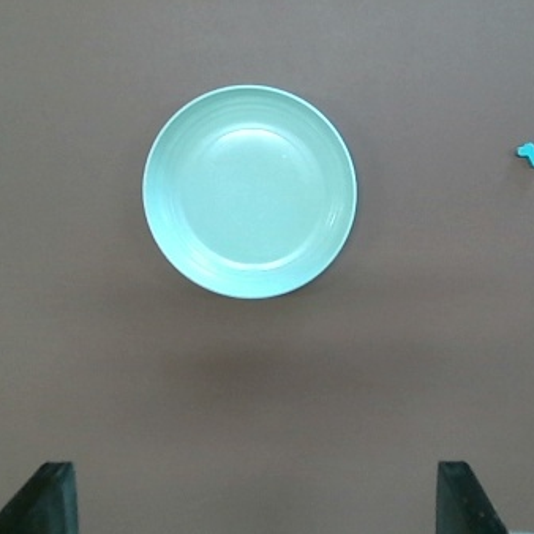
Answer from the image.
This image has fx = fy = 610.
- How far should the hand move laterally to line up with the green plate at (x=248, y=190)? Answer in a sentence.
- To line the gripper up with the green plate, it needs to move 3.7 centimeters to the left.
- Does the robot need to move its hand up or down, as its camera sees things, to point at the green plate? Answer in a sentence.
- Going by the hand-eye camera, the hand must shift toward the green plate up.
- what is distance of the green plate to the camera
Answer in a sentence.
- Looking through the camera, the green plate is about 58.6 centimeters away.
